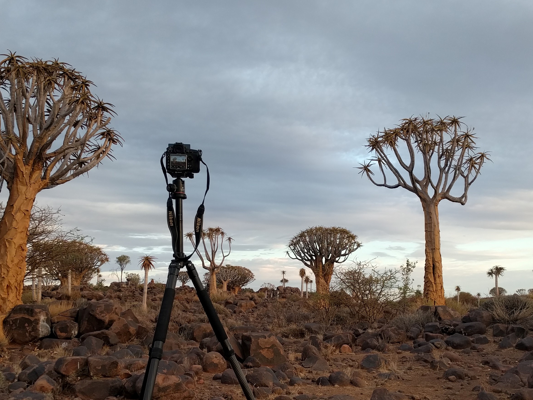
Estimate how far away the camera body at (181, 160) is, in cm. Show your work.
Edge pixels: (165, 159), (201, 159)
Real size ≈ 21.9 cm
Apparent size = 201 − 165 = 36 px
Focal length ≈ 570 px
Distance = focal length × real size ÷ apparent size = 570 × 21.9 ÷ 36 = 346.8 cm
